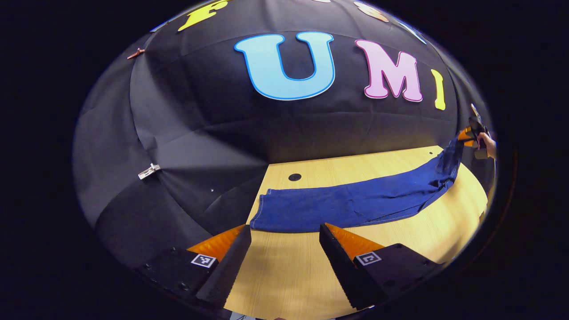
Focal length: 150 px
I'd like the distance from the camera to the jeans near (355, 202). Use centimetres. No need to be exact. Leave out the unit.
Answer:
36
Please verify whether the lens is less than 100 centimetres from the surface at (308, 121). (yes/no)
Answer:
yes
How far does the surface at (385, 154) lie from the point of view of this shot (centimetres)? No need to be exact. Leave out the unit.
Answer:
56
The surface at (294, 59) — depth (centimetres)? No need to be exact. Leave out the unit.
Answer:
33
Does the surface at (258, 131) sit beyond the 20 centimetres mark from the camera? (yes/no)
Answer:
yes
